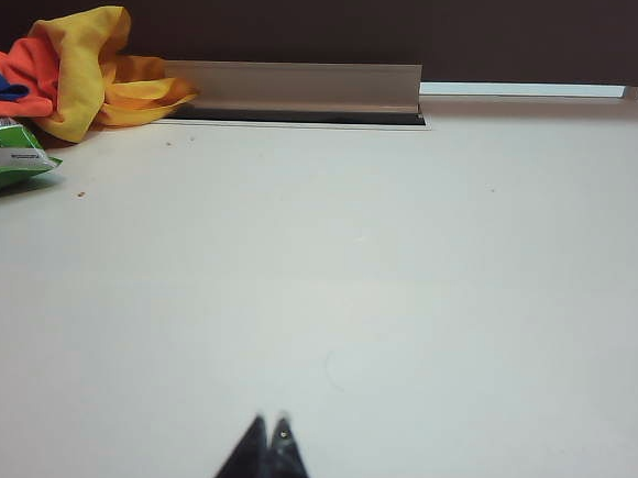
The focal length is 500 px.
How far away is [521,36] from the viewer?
0.695 meters

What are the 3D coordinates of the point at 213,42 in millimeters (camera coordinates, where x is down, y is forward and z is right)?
(-285, 723, -152)

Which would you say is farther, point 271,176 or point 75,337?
point 271,176

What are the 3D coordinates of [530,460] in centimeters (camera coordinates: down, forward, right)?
(10.9, 24.6, 10.3)

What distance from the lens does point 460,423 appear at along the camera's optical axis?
0.866ft

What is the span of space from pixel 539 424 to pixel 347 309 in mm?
133

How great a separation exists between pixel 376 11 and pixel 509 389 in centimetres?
56.8

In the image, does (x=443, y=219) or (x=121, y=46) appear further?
(x=121, y=46)

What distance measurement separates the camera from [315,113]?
691 mm

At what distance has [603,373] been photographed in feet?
0.961

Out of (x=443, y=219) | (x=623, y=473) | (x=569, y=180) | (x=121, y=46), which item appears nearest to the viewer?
(x=623, y=473)

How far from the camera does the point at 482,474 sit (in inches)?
9.44

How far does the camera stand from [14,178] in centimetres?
47.8

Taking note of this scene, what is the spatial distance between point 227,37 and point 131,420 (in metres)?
0.595

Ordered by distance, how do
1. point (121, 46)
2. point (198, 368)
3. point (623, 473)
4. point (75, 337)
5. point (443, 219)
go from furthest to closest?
point (121, 46) > point (443, 219) > point (75, 337) > point (198, 368) > point (623, 473)

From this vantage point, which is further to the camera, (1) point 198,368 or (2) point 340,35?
(2) point 340,35

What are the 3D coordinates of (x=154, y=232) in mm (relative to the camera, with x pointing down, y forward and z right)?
(-6, 427, -140)

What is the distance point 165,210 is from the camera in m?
0.459

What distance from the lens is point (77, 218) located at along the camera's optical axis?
0.447m

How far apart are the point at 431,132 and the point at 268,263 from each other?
335 millimetres

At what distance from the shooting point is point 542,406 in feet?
0.898

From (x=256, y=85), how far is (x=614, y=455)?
62.1cm

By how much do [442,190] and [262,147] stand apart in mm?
220
